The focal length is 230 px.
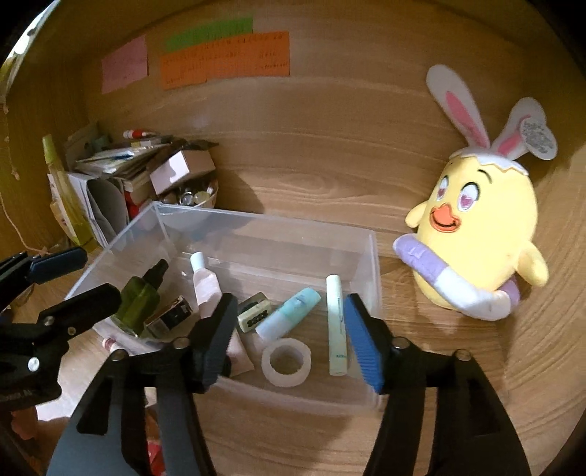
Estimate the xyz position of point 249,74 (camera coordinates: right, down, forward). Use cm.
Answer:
(-5.1, -21.7, 23.0)

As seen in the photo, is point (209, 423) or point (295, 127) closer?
point (209, 423)

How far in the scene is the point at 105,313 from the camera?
0.091m

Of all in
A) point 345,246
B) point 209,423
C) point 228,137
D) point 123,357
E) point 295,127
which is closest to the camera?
point 123,357

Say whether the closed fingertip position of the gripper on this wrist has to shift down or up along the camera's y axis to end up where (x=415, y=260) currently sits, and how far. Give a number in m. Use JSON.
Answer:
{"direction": "up", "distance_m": 0.020}

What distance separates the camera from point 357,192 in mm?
304

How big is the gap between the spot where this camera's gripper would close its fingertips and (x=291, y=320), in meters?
0.079

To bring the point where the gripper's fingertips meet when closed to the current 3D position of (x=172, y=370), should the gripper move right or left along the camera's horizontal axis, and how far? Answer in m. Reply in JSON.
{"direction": "left", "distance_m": 0.041}

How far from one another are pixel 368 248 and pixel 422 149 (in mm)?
165

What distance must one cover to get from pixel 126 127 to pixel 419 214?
52.1 centimetres

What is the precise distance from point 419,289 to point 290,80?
0.995 feet

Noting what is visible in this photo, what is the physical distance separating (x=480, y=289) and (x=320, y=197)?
243mm

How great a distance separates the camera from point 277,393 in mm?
159

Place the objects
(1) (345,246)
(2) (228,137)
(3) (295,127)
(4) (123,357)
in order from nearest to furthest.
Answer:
(4) (123,357)
(1) (345,246)
(3) (295,127)
(2) (228,137)

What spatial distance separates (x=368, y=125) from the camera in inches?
9.54

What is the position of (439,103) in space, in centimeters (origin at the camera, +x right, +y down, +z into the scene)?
(17.9, -16.6, 18.7)

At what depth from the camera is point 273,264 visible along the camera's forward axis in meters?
0.258

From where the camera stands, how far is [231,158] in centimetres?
31.5

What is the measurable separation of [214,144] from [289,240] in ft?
0.651

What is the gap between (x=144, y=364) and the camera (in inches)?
2.55

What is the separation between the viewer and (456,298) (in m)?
0.147

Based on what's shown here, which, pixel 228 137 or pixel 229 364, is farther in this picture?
pixel 228 137

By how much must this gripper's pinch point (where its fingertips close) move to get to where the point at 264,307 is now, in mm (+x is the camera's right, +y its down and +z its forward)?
(-23, 22, 68)

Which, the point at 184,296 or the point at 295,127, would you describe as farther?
the point at 295,127

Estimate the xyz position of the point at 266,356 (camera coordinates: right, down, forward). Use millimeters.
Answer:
(-18, 89, 162)

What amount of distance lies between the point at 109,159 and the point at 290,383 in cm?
35.2

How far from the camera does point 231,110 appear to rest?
0.268m
